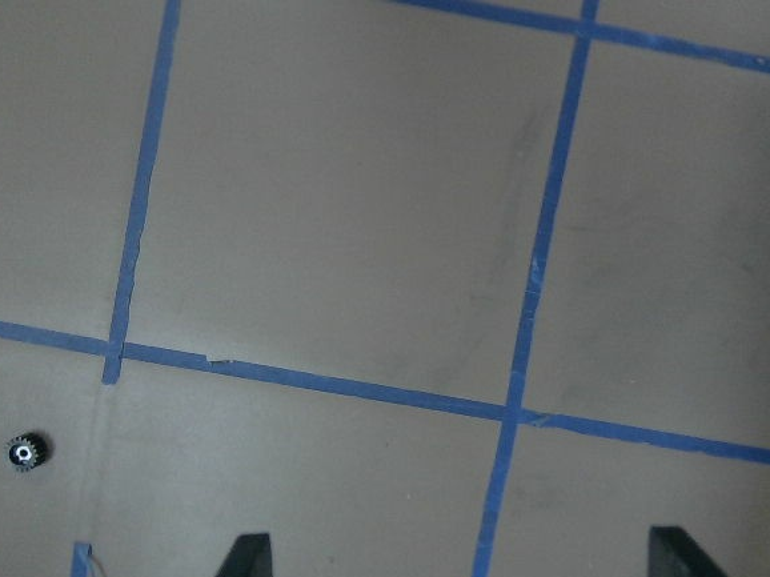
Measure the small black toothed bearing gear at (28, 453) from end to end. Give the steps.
Real span: about 2.0 cm
Endpoints: (20, 436), (35, 466)
Span in pixels = sqrt((35 - 20)^2 + (466 - 436)^2) = 34 px
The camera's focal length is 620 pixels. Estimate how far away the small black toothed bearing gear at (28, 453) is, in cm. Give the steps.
Depth = focal length * real span / span in pixels = 620 * 2.0 / 34 = 36.5 cm
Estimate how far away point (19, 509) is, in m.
0.382
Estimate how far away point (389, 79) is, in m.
0.372
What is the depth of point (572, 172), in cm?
37.8
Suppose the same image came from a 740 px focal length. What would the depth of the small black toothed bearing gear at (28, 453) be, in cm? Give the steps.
Depth = focal length * real span / span in pixels = 740 * 2.0 / 34 = 43.5 cm
